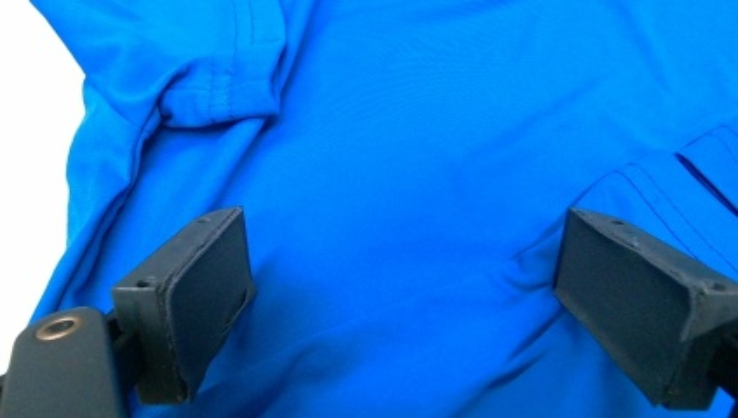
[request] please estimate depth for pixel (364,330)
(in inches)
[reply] 3.9 in
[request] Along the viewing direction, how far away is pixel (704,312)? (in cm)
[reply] 6.1 cm
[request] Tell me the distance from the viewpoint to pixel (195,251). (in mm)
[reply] 72 mm
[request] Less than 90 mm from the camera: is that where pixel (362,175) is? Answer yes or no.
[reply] no
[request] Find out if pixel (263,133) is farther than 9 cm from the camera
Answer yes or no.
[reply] yes
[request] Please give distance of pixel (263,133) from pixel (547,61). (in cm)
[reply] 11.8 cm
